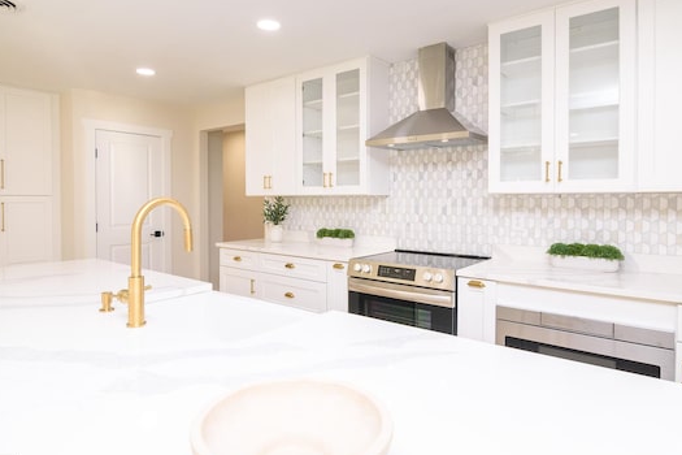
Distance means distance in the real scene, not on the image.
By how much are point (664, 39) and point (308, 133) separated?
2352 mm

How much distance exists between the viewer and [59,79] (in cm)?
368

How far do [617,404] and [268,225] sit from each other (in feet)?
11.7

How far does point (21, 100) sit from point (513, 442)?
190 inches

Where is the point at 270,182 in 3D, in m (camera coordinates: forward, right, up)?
(3.75, -0.61, 0.40)

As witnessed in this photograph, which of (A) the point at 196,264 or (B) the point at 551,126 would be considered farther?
(A) the point at 196,264

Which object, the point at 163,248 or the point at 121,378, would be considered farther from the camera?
the point at 163,248

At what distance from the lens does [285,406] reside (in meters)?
0.70

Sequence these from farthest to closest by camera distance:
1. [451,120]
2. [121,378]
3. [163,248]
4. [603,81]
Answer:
[163,248] > [451,120] > [603,81] > [121,378]

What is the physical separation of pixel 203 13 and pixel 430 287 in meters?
2.02

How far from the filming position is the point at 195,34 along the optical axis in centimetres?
268

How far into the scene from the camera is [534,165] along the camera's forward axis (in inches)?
96.7

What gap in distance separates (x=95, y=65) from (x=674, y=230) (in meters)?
4.02

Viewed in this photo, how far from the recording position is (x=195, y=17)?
2431 mm

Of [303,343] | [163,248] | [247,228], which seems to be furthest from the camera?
[247,228]

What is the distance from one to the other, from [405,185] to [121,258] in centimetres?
304

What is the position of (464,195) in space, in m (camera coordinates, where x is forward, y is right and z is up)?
(3.00, 0.87, 0.23)

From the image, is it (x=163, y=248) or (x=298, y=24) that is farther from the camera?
(x=163, y=248)

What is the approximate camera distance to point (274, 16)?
2.42 meters

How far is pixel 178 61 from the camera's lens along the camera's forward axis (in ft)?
10.5

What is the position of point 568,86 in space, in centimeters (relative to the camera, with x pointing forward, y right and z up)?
(224, 121, 75)

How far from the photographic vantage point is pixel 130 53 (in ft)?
9.95

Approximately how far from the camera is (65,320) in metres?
1.37
